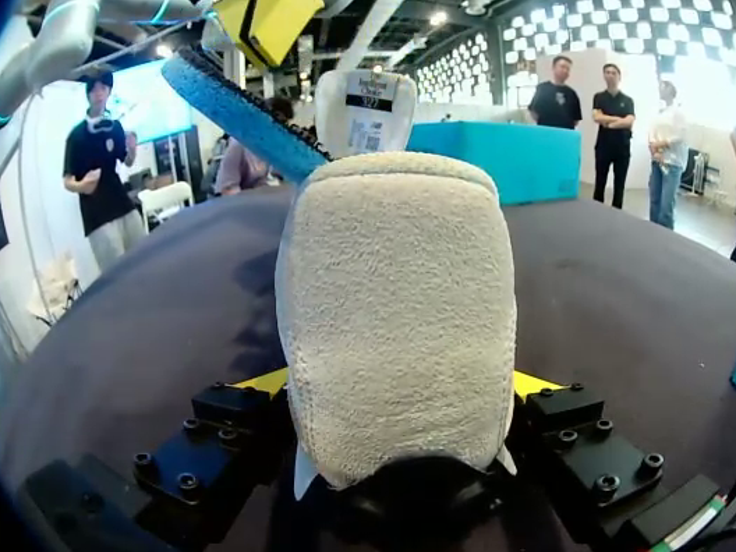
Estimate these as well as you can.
Quick one: the spot at pixel (246,173) nearer the lens than the spot at pixel (243,319)? Answer yes or no.
No.

Work out whether the spot at pixel (227,343) or the spot at pixel (489,244) is the more distant one.
spot at pixel (227,343)

Say which is nearer to the lens: the spot at pixel (629,202) or the spot at pixel (609,163).
spot at pixel (609,163)

I need to know: is the spot at pixel (430,134) over 23 cm from the camera? Answer yes or no.
Yes.

